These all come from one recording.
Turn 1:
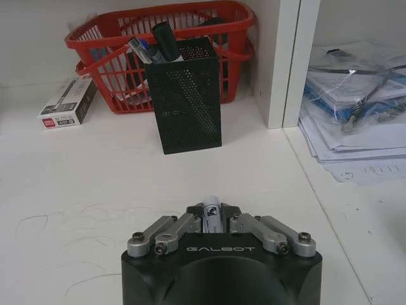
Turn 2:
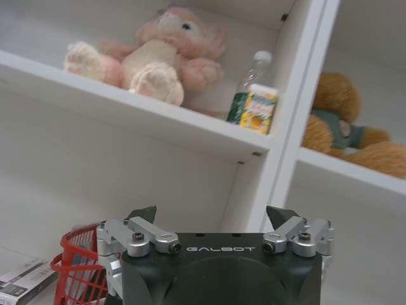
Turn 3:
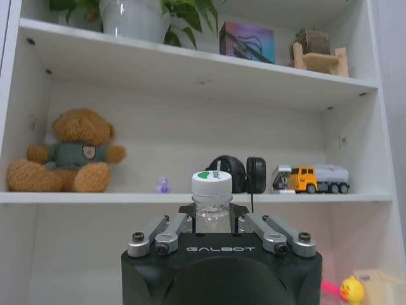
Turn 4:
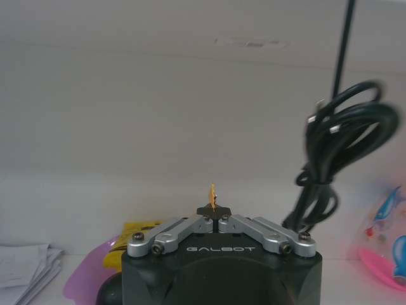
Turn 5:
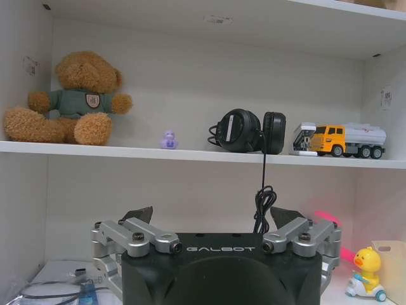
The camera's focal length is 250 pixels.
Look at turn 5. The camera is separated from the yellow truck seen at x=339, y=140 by 26.2 inches.
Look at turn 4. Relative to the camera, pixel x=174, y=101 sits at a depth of 17.3 inches.
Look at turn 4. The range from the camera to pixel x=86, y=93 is 16.7 inches.
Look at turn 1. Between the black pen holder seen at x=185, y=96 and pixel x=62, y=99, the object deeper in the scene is pixel x=62, y=99.
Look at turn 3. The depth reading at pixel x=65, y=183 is 22.6 inches.
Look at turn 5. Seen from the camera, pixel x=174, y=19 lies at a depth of 24.4 inches.
